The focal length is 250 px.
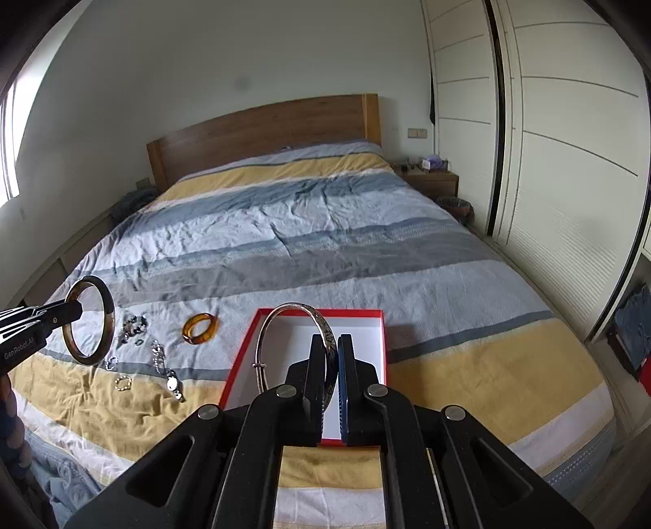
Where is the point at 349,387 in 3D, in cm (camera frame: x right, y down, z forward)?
(0.6, 3.6, 7.6)

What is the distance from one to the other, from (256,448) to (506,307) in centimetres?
48.7

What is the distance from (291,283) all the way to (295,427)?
0.460 metres

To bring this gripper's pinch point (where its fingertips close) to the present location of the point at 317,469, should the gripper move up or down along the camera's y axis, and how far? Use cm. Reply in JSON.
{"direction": "down", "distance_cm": 18.5}

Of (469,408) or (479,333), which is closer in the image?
(469,408)

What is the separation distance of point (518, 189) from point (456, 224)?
0.718 m

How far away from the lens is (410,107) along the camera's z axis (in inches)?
61.93

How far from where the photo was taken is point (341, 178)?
123.5 centimetres

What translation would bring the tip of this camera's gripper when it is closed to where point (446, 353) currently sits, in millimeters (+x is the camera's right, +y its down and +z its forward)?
(169, 76, 204)

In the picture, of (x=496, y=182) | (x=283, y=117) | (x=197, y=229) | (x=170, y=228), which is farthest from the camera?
(x=283, y=117)

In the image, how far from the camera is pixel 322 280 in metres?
0.512

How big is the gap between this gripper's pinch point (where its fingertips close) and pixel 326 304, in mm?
322

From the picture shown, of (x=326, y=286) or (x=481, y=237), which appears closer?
(x=326, y=286)

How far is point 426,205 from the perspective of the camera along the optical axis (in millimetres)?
811

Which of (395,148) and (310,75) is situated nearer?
(310,75)

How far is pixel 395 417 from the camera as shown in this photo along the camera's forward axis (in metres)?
0.060

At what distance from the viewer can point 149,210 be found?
4.110 feet

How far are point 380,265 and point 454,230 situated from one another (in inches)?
11.67

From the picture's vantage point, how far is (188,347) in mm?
396

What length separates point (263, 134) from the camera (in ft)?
5.141

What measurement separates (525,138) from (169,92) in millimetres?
2408

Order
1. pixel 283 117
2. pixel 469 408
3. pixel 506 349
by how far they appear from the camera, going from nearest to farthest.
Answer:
pixel 469 408
pixel 506 349
pixel 283 117

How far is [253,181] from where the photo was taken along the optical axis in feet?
4.319

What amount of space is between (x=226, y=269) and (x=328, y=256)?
0.849 ft

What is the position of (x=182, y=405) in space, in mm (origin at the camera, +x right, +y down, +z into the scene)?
(-230, 196, 299)

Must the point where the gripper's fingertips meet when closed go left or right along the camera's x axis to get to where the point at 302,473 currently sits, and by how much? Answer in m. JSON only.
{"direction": "left", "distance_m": 0.034}

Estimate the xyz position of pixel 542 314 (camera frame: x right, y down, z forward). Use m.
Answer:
(0.414, 0.072, 0.358)
